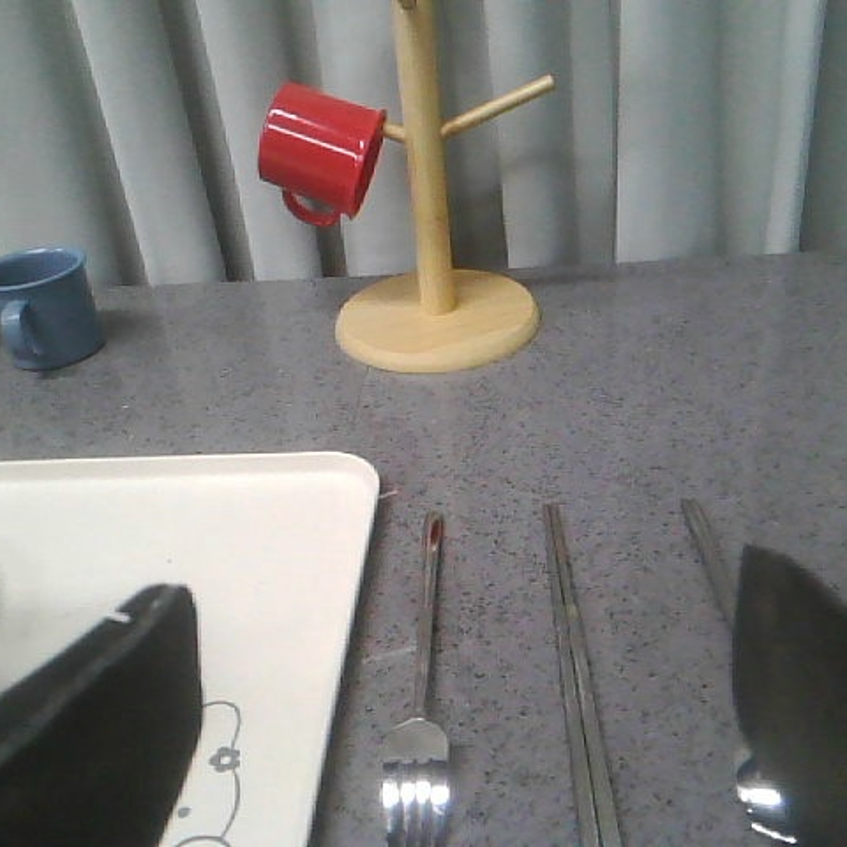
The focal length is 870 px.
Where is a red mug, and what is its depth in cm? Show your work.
Position in the image: (322, 140)
Edges: (260, 140), (371, 174)
Apparent size = sqrt((371 - 260)**2 + (174 - 140)**2) = 116 px
Actual size ~ 7.3 cm
Depth = focal length * actual size / apparent size = 870 * 7.3 / 116 = 54.8 cm
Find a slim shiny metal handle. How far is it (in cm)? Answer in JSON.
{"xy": [434, 524], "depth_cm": 44.5}
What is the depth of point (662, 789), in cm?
31.3
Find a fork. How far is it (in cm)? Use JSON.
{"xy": [415, 749], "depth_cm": 33.5}
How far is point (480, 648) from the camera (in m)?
0.375
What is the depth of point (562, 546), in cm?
42.6
